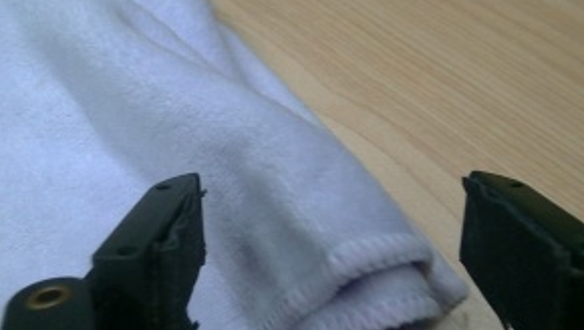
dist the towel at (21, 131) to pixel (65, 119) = 0.6 inches
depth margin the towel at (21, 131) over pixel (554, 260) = 3.6 inches
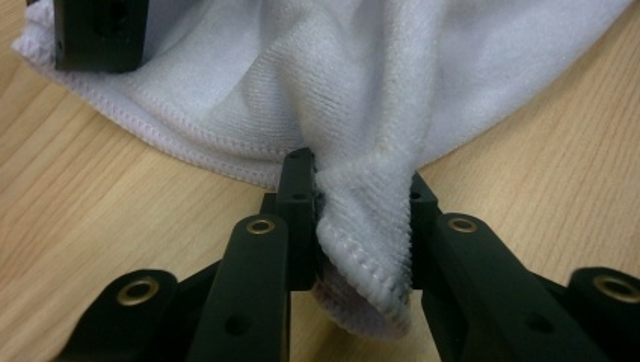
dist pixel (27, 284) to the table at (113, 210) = 1.3 inches
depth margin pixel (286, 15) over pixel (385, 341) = 0.9 inches
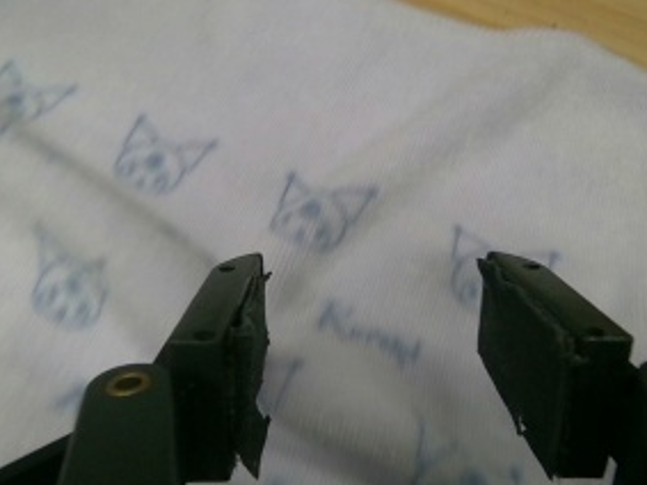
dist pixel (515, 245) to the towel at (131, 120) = 5.0 inches
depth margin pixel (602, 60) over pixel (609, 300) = 1.9 inches
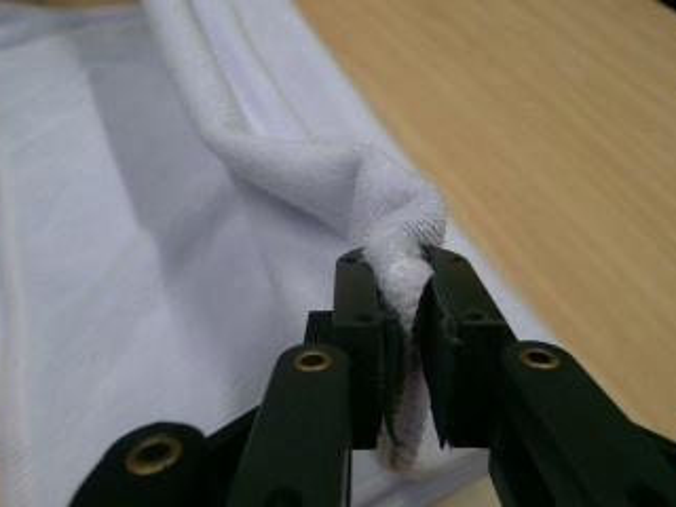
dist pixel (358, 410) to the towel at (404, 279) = 1.1 inches
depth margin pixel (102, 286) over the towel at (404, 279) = 4.6 inches
